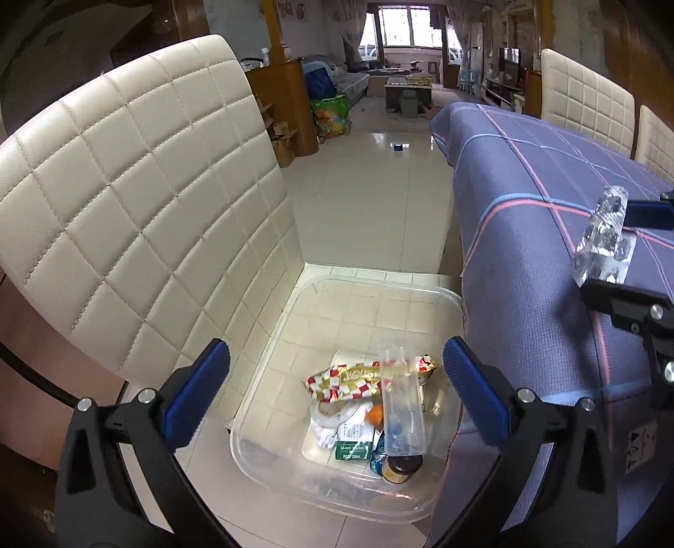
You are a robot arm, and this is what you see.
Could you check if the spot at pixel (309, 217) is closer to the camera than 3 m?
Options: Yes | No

Yes

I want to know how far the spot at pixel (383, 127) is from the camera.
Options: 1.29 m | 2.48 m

2.48 m

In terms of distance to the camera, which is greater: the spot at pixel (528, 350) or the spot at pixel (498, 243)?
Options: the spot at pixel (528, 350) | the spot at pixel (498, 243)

the spot at pixel (498, 243)

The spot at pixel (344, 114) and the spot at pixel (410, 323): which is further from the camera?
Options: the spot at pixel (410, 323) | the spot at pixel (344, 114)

the spot at pixel (344, 114)

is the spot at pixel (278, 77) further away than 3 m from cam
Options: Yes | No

No

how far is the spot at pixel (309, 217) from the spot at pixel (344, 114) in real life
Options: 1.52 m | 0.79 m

1.52 m

